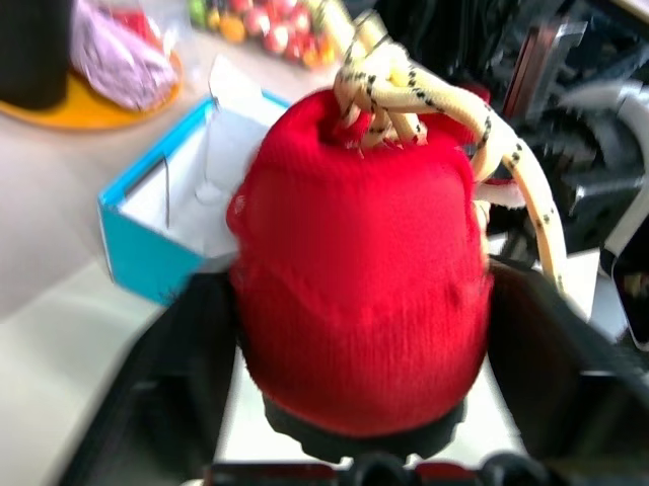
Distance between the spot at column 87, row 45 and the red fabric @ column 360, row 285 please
about 15.8 in
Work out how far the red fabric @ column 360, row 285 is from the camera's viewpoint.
about 2.7 in
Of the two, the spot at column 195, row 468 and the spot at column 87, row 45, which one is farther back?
the spot at column 87, row 45
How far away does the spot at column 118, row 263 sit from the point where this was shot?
about 10.5 in
